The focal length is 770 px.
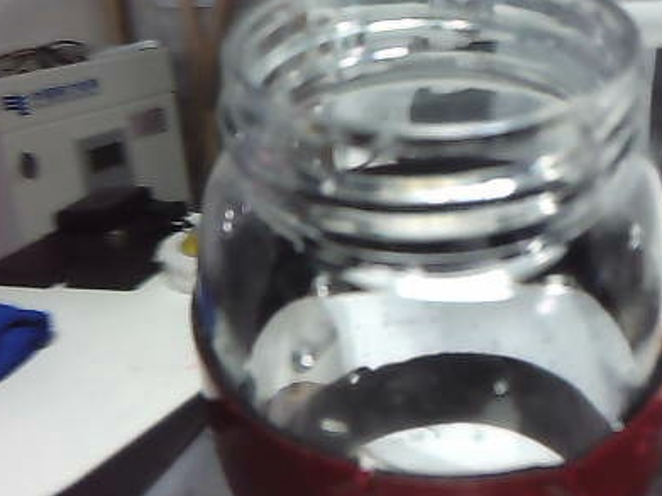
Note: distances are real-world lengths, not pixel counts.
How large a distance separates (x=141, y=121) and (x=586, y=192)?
198.6 centimetres

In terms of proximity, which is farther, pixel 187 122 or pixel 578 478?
pixel 187 122

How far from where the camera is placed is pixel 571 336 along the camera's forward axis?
8.1 centimetres

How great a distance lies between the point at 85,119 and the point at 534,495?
189.7 cm

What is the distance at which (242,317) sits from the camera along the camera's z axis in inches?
3.44

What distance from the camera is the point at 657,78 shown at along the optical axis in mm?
256

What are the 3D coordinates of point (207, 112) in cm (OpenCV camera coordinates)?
(-34.2, -37.9, 218.0)

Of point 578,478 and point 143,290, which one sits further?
point 143,290

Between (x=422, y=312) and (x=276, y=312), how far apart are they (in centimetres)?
1.6

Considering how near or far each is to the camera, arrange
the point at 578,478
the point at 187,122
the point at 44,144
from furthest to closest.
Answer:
the point at 187,122
the point at 44,144
the point at 578,478

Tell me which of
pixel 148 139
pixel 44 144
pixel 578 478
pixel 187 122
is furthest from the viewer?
pixel 187 122

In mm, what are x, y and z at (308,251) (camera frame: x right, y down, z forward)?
(-2, 0, 85)

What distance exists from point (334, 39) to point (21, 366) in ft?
1.74

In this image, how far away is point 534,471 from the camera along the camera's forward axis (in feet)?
0.24

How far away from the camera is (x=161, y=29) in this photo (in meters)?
2.15

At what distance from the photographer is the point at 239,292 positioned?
88 mm

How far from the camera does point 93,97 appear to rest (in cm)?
186.3

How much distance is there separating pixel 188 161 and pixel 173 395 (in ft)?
5.70

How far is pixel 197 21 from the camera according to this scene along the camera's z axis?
6.768 ft

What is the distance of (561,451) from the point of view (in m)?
0.08

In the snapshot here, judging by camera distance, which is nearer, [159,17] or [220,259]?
[220,259]

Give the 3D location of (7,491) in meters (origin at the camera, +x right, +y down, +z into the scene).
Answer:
(-0.166, 0.126, 0.438)
